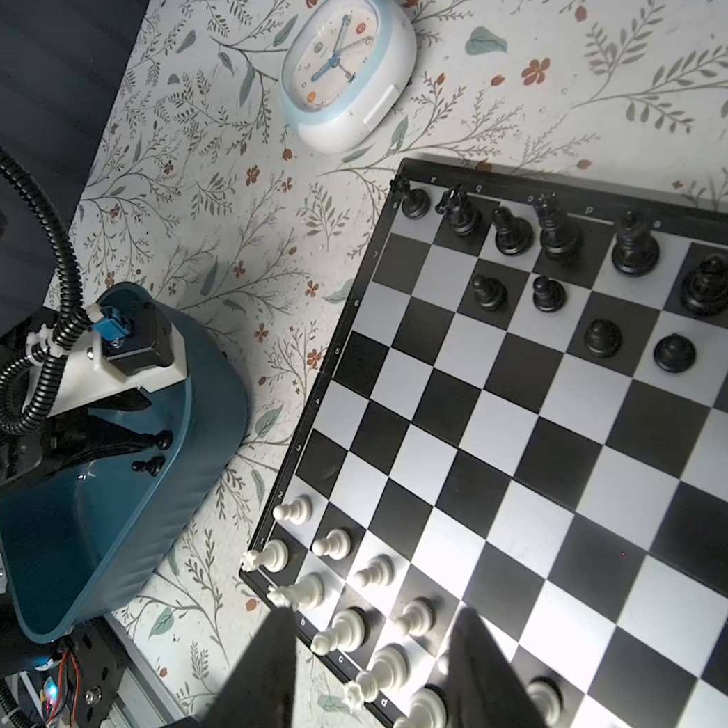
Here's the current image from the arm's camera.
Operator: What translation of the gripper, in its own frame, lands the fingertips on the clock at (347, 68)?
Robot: 1.5 centimeters to the left, 11.4 centimeters up, 31.7 centimeters forward.
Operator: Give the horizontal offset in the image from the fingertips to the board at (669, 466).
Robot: 13.0 centimeters to the right.
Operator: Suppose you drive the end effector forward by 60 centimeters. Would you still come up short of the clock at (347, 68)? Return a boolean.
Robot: False
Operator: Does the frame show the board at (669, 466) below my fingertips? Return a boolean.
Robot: False.
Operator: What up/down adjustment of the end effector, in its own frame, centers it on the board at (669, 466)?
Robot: 4.0 centimeters down.
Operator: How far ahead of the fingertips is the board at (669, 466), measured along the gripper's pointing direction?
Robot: 10.0 centimeters.
